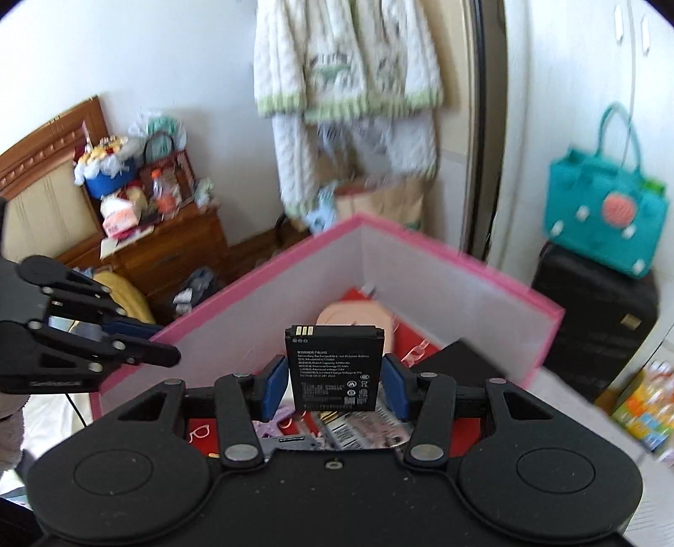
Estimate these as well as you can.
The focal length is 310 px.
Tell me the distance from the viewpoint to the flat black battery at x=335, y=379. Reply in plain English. The depth is 13.5 centimetres.
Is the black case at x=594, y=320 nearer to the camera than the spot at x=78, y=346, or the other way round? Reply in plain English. The spot at x=78, y=346 is nearer the lens.
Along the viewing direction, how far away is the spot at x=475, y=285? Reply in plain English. About 23.3 centimetres.
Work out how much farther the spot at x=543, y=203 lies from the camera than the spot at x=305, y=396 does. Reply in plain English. My estimate is 60.0 centimetres.
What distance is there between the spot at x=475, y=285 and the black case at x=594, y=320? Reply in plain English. They're about 61.2 centimetres apart.
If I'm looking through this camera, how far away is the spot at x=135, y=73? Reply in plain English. 84.4 centimetres.
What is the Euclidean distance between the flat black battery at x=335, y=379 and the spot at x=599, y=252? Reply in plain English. Roughly 73.5 centimetres.
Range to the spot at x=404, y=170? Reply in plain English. Depth: 109.2 centimetres.
